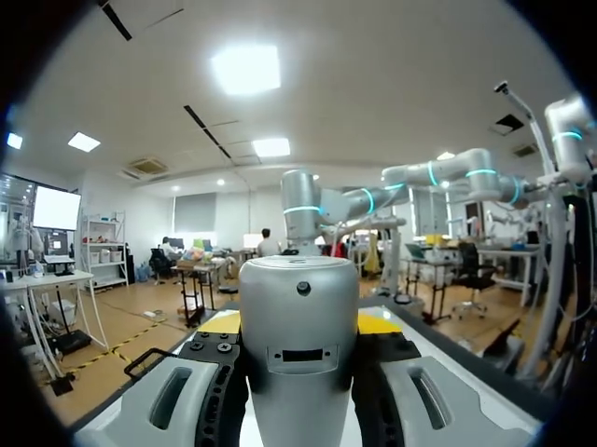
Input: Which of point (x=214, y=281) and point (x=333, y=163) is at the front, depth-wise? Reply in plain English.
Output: Point (x=214, y=281) is nearer the lens.
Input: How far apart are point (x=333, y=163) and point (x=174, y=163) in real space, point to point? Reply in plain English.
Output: That's roughly 10.9 feet.
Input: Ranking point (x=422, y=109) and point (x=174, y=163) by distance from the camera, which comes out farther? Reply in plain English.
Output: Point (x=174, y=163), by depth.
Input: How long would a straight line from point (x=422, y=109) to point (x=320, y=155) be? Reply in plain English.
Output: Roughly 7.2 feet in a straight line.
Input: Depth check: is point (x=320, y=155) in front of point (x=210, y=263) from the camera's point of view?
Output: no
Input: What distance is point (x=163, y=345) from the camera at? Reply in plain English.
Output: That's 4.4 feet.
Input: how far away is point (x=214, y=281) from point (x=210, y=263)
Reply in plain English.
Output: Roughly 4.7 feet.
